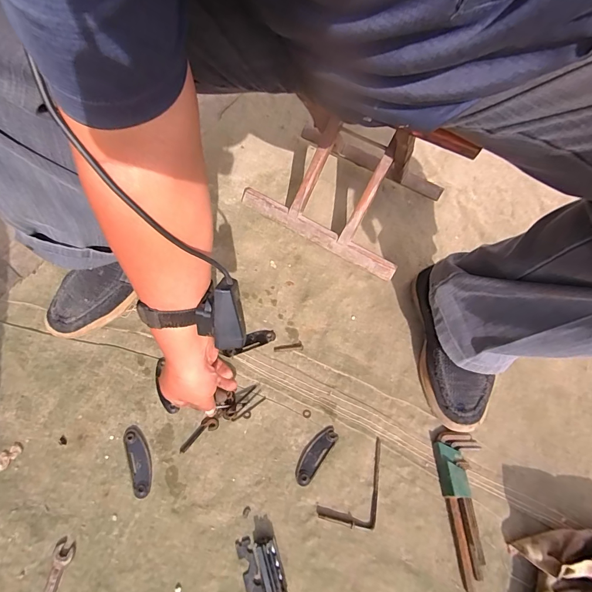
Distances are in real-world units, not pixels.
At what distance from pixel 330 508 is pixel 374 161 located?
656mm

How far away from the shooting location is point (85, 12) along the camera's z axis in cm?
16.4

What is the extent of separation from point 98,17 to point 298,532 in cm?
49.6

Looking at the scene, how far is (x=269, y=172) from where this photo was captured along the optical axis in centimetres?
78.3

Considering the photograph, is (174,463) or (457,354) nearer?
(174,463)

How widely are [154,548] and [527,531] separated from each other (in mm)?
459

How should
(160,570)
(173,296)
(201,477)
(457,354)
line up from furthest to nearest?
(457,354)
(201,477)
(160,570)
(173,296)

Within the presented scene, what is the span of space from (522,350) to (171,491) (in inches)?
17.62

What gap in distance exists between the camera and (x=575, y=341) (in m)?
0.38

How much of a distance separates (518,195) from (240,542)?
2.845 ft

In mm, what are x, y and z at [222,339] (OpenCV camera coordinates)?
(-76, 45, 362)

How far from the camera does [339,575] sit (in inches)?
15.92

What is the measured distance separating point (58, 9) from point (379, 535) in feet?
1.78

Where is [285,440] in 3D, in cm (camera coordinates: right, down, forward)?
(-1.6, 20.0, 48.5)

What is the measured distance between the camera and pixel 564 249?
0.36m

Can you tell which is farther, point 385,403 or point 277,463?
point 385,403

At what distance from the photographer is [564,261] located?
35.9cm

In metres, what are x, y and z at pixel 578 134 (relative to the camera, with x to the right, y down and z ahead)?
(0.215, -0.123, 0.300)

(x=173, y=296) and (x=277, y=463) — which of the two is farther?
(x=277, y=463)

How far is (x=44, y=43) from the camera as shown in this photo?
178 mm

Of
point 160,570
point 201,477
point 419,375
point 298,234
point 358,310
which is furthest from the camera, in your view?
point 298,234

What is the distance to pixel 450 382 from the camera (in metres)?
0.51

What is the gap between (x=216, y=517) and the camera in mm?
418
